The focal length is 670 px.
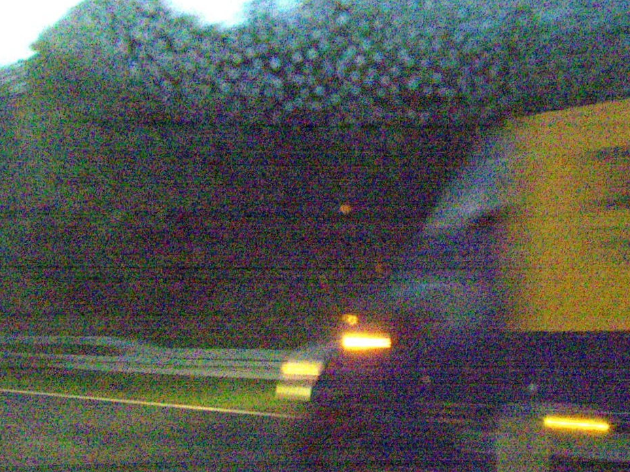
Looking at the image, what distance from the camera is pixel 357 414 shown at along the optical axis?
5633 millimetres

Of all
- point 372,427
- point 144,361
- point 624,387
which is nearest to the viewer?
point 624,387

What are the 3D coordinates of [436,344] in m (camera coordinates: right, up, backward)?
(0.91, -0.78, -4.88)

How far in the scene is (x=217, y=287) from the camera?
22.5 m

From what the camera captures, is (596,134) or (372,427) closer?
(596,134)

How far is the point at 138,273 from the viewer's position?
23303 millimetres

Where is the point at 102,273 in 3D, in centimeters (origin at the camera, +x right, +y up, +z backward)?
(-784, -145, -2633)

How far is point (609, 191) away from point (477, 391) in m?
1.70

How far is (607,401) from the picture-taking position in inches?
168

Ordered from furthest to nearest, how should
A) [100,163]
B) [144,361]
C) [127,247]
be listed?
[127,247] > [100,163] > [144,361]

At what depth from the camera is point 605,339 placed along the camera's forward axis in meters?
4.33

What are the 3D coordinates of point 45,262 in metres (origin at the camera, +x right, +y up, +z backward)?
(-10.13, -1.09, -27.05)

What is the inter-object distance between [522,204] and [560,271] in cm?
61

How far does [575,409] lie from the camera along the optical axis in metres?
4.41

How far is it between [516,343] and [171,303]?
19.5 metres

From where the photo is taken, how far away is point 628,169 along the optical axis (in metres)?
4.39

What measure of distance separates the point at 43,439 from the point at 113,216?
1753 centimetres

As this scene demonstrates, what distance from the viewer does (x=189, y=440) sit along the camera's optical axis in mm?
8596

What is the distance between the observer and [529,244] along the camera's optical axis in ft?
16.0

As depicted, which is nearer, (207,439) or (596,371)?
(596,371)

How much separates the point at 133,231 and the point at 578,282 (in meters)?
20.7

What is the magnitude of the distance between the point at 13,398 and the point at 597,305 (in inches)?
500

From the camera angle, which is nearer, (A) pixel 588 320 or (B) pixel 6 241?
(A) pixel 588 320
